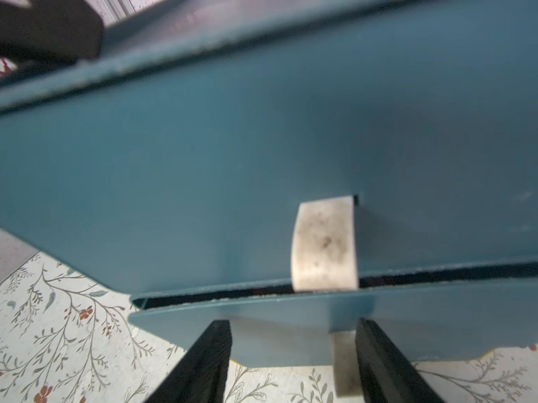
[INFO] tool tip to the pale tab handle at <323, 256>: 6.4 centimeters
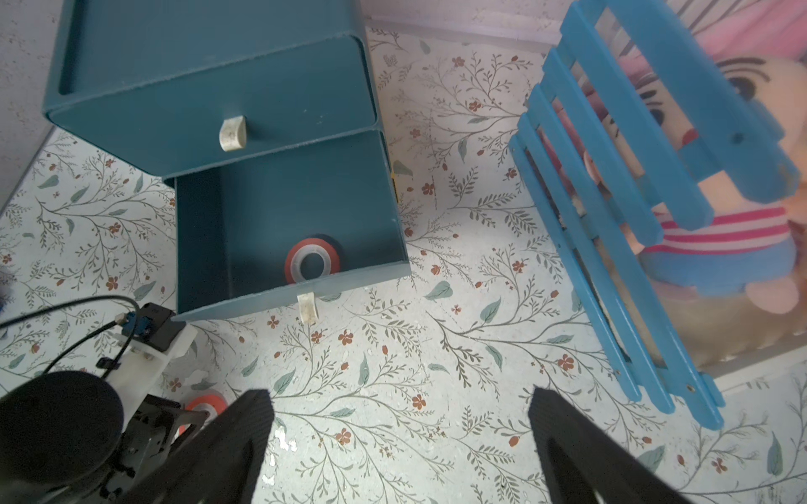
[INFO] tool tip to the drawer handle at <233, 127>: 18.8 centimeters
